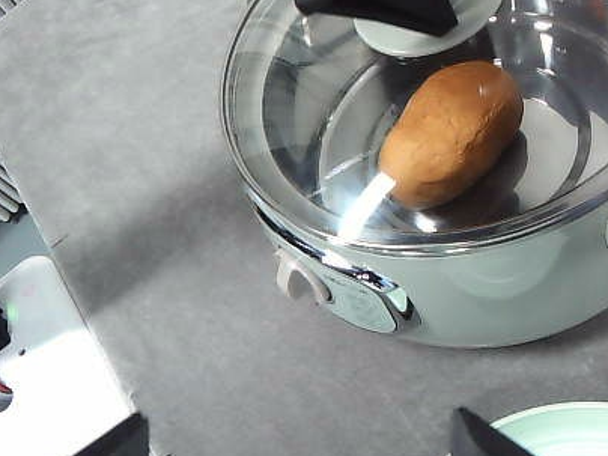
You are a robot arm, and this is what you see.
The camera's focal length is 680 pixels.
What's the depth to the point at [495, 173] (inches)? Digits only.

16.2

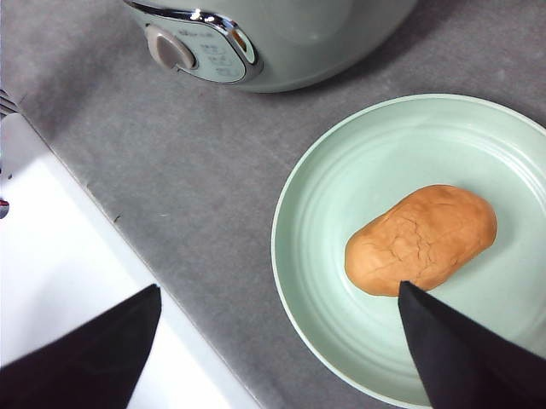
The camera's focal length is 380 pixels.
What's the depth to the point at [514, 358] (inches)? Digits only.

3.1

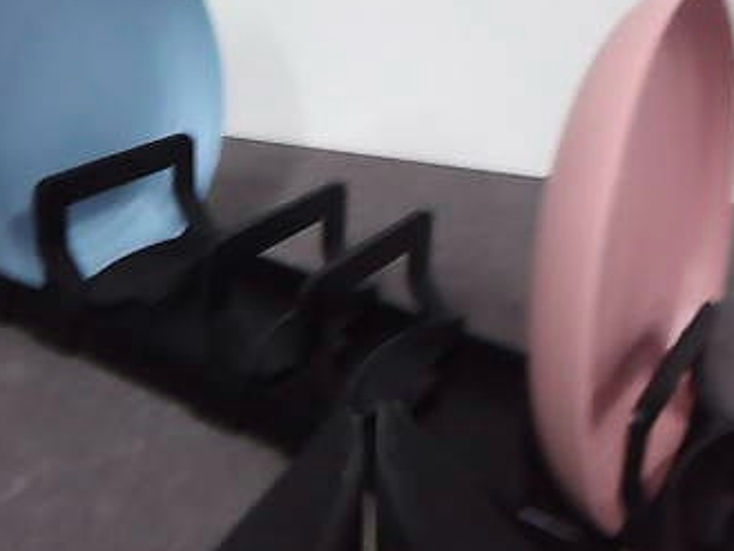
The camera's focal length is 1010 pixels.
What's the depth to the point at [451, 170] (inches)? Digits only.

29.5

